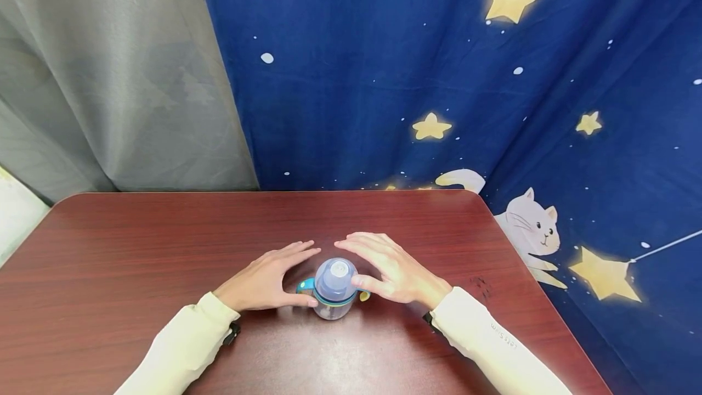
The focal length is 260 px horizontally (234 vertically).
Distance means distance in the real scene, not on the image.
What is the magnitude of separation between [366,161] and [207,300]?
42.1cm

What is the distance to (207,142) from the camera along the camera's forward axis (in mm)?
529

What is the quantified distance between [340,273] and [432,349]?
0.249 m

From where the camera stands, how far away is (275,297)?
0.372m

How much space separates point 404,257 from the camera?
38.8 centimetres

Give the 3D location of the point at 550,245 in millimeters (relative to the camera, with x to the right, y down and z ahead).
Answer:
(393, 111, 529)

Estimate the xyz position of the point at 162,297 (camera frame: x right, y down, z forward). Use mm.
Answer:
(-317, 182, 421)

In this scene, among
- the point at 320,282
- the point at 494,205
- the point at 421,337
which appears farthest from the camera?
the point at 494,205

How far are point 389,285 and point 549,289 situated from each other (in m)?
0.416

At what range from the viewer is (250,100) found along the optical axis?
448mm

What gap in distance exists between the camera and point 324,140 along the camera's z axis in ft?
1.761

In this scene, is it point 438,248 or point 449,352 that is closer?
point 449,352

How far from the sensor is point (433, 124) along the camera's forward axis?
54.8 cm

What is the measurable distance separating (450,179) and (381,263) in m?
0.427

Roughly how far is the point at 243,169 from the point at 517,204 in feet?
2.116

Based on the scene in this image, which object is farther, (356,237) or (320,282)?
(356,237)

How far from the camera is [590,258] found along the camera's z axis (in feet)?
1.507

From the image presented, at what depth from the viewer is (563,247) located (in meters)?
0.505

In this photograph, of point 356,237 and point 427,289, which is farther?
point 356,237

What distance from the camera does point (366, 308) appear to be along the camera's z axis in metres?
0.463

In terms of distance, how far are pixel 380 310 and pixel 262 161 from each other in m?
0.409

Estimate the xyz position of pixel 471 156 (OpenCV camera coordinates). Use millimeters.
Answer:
(281, -111, 638)

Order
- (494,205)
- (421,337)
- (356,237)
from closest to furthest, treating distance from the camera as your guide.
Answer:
1. (356,237)
2. (421,337)
3. (494,205)
